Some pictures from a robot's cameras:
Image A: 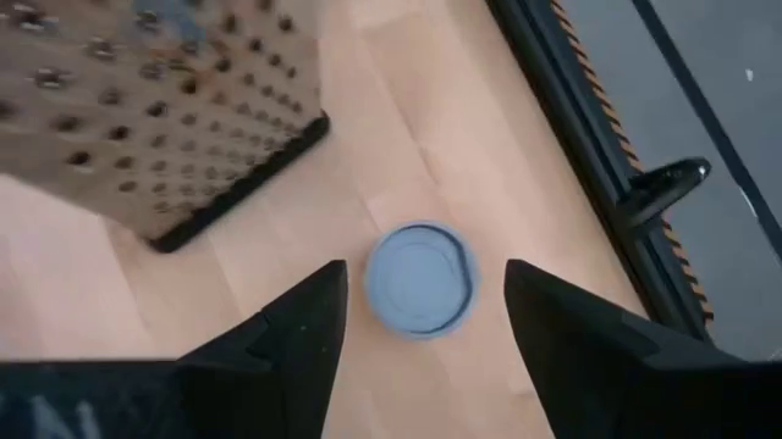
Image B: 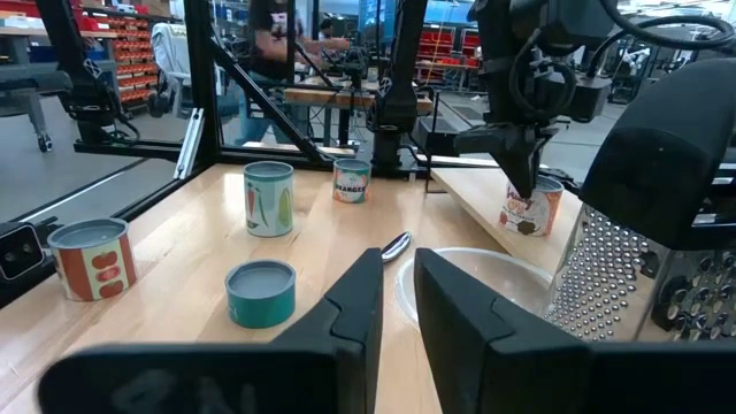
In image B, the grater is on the right.
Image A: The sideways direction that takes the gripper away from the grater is right.
